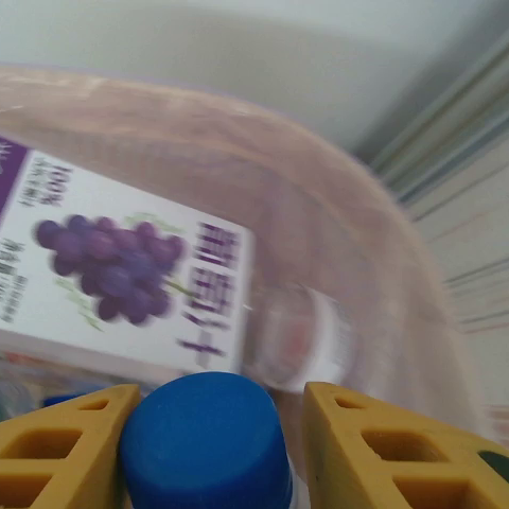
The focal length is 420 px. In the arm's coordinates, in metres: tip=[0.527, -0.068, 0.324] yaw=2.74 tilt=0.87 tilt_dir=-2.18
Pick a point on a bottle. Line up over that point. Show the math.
Bottle: pixel (206, 445)
Going straight down, the gripper lands at: (222, 402)
Error right in the picture ≈ -0.007 m
Error up in the picture ≈ -0.009 m
Picture right, in the arm's axes = (cos(yaw), sin(yaw)) = (cos(2.74), sin(2.74)) = (-0.920, 0.391)
Picture up, in the arm's axes = (-sin(yaw), cos(yaw)) = (-0.391, -0.920)
Move = error right × picture right + error up × picture up = -0.007 × (-0.920, 0.391) + (-0.009) × (-0.391, -0.920) = (0.010, 0.006) m
Goal = tip + move = (0.527, -0.068) + (0.010, 0.006) = (0.537, -0.062) m
Distance to move = √(0.010² + 0.006²) = 0.012 m
Lined up before the move (within 0.02 m)? 0.012 < 0.02, so yes
